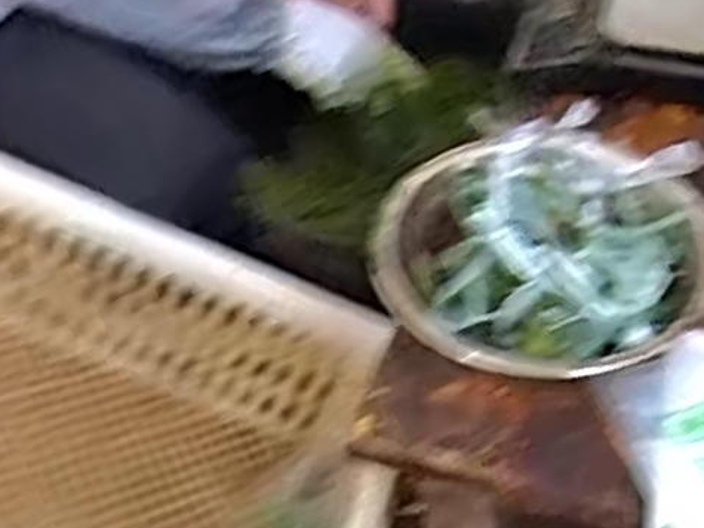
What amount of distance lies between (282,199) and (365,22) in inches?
6.70

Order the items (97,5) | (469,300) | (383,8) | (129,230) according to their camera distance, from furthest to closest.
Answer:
(383,8), (97,5), (129,230), (469,300)

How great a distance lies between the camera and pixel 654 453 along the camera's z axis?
58.9 centimetres

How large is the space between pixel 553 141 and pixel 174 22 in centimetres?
35.7

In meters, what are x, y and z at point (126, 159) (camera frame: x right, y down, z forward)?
(-0.164, -0.076, 0.850)

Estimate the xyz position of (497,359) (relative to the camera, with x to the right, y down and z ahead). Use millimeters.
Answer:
(76, 50, 593)

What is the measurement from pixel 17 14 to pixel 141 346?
0.281 meters

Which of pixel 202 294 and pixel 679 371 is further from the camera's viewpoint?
pixel 202 294

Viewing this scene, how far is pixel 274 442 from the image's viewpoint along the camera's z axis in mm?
936

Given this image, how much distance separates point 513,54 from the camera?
0.862 metres

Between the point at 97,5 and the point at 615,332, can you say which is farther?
the point at 97,5

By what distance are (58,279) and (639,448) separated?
0.465m

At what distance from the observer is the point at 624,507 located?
22.81 inches

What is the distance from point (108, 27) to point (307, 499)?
0.398 metres

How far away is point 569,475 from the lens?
58.9cm

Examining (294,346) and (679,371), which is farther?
(294,346)

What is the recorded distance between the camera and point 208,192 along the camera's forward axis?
88.4 cm

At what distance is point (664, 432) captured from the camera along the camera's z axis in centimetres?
59.6

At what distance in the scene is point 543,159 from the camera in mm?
704

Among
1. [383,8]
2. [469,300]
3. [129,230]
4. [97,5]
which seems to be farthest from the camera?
[383,8]

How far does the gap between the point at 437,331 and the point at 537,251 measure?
2.72 inches

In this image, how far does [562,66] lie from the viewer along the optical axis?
83.4 centimetres

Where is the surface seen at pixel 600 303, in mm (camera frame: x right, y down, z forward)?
(133, 21, 606)
